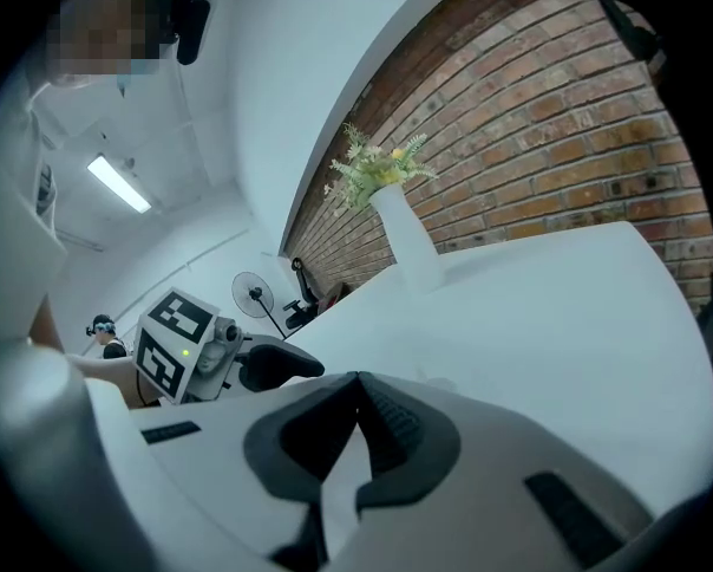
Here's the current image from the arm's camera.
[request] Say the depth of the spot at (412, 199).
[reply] 669 millimeters
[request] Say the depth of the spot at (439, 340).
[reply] 222 millimeters
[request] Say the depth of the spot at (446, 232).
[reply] 631 millimeters
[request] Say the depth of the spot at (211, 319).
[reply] 158 millimeters
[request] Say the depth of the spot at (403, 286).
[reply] 481 millimeters
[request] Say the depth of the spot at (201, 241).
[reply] 2542 millimeters
